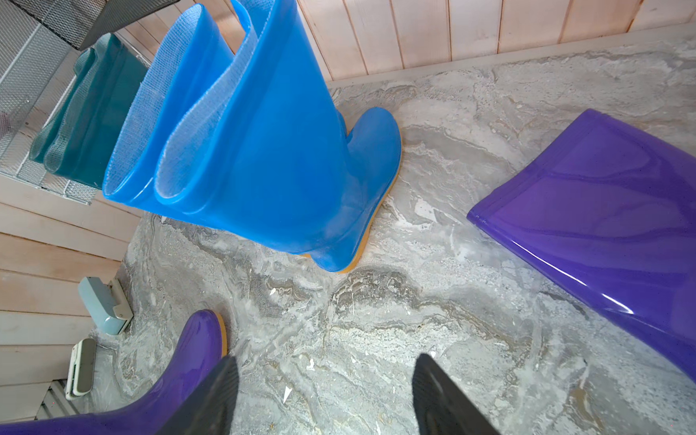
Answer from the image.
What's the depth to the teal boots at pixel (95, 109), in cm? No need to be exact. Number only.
26
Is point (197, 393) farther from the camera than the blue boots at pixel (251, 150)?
no
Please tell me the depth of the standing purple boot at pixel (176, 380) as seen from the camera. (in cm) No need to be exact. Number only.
35
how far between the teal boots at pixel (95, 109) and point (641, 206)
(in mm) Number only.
525
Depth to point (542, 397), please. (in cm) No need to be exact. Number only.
26
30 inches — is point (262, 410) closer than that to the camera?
yes
